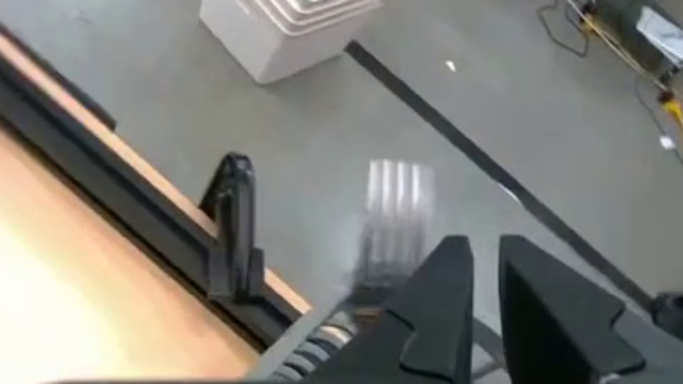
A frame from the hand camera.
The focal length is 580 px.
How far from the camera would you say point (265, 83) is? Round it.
Approx. 1.6 m
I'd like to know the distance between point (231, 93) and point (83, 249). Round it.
Approx. 1.3 m
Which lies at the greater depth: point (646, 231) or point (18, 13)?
Point (646, 231)
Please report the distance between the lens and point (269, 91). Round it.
Approx. 1.6 m
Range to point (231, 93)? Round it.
Approx. 1.5 m
